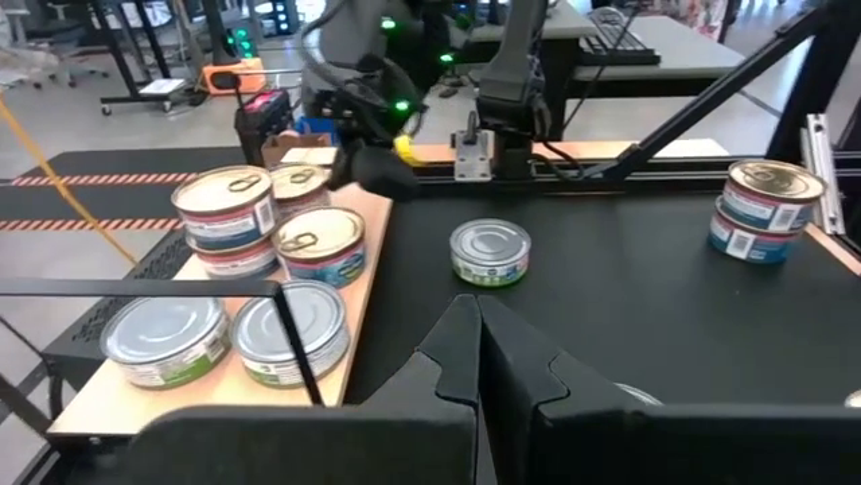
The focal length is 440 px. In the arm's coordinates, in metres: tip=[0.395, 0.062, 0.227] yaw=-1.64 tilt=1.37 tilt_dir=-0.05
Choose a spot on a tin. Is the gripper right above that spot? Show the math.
Tin: at (222, 201)
Spot straight below the gripper: below the picture
Offset right in the picture: about -0.201 m
Offset up in the picture: about 0.258 m
Picture right, in the arm's axes = (cos(yaw), sin(yaw)) = (cos(-1.64), sin(-1.64)) = (-0.069, -0.998)
Picture up, in the arm's axes = (-sin(yaw), cos(yaw)) = (0.998, -0.069)
Move = offset right * picture right + offset up * picture up = -0.201 * (-0.069, -0.998) + 0.258 * (0.998, -0.069) = (0.271, 0.183) m
Target = tip + move = (0.395, 0.062) + (0.271, 0.183) = (0.666, 0.245) m
Length of the move = sqrt(0.271^2 + 0.183^2) = 0.327 m
Lined up (within 0.02 m)? 0.327 >= 0.02, so no
